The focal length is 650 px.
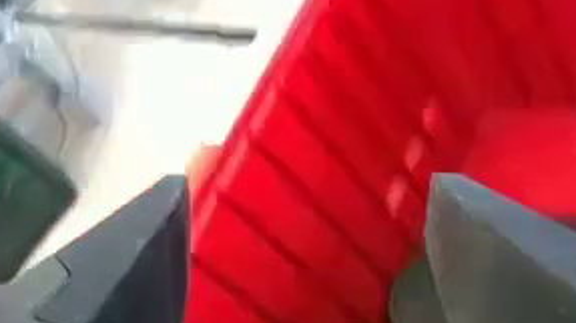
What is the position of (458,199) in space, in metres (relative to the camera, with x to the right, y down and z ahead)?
(0.024, 0.005, 0.095)

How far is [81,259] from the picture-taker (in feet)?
0.24

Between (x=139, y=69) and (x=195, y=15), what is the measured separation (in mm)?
372

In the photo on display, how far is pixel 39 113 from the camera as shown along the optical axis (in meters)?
3.00

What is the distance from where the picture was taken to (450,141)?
0.47 meters

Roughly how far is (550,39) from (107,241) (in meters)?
0.39

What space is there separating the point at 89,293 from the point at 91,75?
3.39 meters

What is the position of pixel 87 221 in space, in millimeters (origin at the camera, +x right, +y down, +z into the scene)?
(-777, 229, 2509)

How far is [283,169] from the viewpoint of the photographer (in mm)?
342

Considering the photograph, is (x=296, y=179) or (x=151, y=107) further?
(x=151, y=107)

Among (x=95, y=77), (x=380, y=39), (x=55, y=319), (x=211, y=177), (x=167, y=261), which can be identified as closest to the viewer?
(x=55, y=319)

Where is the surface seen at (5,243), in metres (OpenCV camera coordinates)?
(-1.118, 0.322, 2.550)

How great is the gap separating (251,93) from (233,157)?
0.03 m

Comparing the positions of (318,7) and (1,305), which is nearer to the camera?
(1,305)

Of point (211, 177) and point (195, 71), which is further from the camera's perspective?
point (195, 71)

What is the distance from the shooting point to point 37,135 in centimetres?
297.3

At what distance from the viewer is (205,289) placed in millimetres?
313

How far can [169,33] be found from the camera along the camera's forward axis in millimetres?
3078

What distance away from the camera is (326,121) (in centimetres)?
36.4

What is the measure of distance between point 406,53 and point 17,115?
112.37 inches

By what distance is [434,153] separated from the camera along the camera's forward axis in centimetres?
45.4

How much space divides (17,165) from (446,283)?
2.67 metres

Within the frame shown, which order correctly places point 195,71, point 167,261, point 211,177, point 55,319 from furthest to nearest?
point 195,71 > point 211,177 > point 167,261 > point 55,319
